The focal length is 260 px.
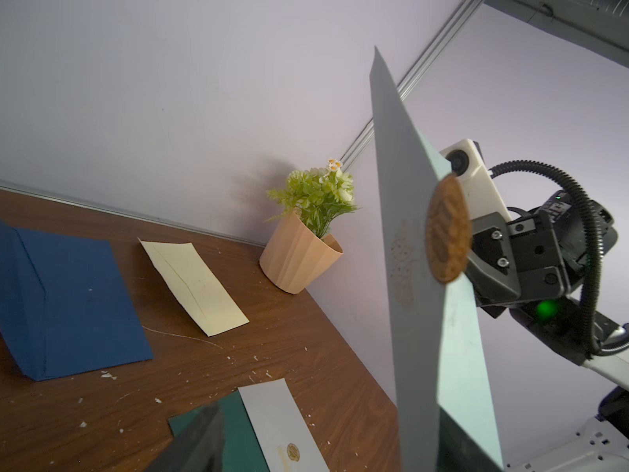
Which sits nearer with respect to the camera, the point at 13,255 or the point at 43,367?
the point at 43,367

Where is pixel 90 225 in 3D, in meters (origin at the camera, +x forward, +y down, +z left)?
(0.445, -0.015, 0.368)

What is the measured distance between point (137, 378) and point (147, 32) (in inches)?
17.57

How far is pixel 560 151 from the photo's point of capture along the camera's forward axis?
603 millimetres

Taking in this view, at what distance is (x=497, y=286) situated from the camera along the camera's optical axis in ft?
0.623

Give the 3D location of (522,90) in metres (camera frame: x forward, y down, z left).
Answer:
(0.655, -0.326, -0.503)

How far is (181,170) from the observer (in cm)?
56.3

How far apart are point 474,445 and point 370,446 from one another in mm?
533

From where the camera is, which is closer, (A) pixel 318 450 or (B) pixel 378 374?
(A) pixel 318 450

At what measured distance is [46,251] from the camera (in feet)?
1.160

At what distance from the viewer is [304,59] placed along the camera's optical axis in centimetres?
59.3

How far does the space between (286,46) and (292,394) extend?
2.031 ft

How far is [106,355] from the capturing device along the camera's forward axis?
0.304 metres

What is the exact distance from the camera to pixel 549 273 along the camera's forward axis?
0.186m

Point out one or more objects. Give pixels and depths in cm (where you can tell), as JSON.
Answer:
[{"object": "cream envelope", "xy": [195, 281], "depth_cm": 49.6}, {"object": "navy envelope", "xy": [64, 302], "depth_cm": 31.8}, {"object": "round gold seal", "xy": [449, 228]}]

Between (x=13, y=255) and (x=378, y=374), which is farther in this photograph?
(x=378, y=374)

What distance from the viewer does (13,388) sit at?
0.234 meters

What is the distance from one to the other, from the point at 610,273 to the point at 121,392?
2.855 ft
